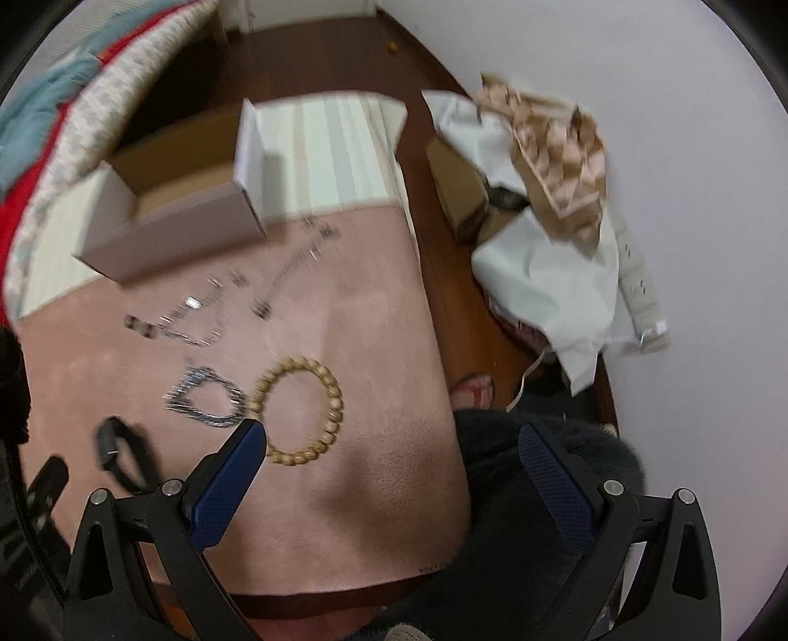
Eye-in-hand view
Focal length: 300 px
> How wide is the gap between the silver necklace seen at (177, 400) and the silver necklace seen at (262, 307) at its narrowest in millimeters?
57
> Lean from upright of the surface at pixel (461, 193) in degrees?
18
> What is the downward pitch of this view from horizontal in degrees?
72
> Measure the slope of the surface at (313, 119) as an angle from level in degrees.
0
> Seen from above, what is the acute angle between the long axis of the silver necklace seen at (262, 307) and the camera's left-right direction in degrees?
55
